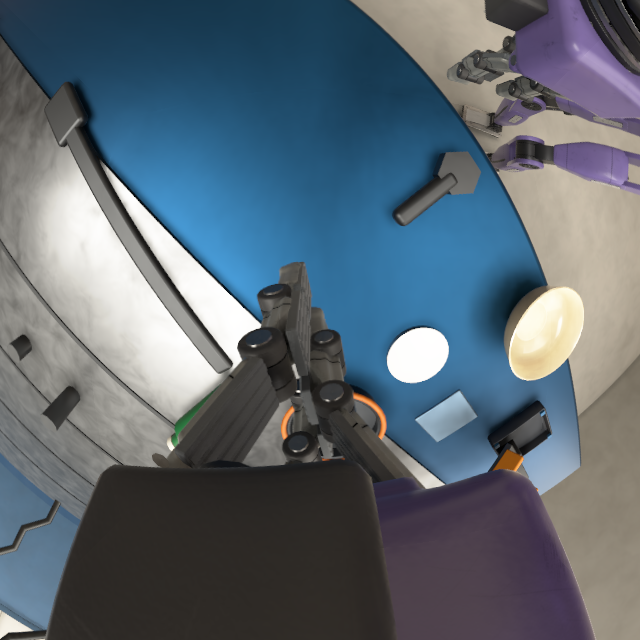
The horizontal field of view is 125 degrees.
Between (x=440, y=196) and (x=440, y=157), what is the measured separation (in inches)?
1.87

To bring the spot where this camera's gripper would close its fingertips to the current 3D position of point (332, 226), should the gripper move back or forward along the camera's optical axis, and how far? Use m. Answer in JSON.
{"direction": "forward", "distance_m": 0.167}

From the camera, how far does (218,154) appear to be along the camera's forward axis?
281 mm

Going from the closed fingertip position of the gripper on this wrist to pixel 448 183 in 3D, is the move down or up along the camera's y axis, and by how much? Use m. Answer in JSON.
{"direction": "up", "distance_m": 0.158}

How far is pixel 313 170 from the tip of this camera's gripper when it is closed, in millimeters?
221

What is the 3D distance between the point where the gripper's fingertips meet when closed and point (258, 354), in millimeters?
72

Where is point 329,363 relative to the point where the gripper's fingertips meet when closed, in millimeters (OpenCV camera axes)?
(9, 9, -32)

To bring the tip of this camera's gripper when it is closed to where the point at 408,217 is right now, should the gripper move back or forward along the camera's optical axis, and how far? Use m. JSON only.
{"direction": "forward", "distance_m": 0.141}

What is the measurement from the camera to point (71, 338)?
0.38 meters

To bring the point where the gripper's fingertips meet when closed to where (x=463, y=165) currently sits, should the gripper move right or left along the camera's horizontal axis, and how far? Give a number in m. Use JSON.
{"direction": "right", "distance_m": 0.164}

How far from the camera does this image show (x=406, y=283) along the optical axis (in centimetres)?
35.1

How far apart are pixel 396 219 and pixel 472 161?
0.12m

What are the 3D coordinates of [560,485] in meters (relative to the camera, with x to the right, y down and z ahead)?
(1.945, 1.338, 1.540)

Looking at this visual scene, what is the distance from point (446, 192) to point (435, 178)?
0.065 feet

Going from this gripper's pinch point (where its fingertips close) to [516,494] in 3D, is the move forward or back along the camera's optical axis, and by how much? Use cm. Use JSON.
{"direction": "back", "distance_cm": 12.2}

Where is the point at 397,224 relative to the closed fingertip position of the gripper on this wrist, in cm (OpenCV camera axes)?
(9.4, -12.0, 16.5)

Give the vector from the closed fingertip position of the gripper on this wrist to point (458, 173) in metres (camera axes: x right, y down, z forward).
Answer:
(0.158, -0.171, 0.118)

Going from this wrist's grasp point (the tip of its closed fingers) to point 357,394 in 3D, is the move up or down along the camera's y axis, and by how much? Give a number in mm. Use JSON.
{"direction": "down", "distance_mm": 92}

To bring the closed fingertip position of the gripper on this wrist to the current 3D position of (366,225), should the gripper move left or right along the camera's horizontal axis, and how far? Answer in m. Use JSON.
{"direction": "right", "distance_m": 0.058}

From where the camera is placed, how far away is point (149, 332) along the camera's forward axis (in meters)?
0.37
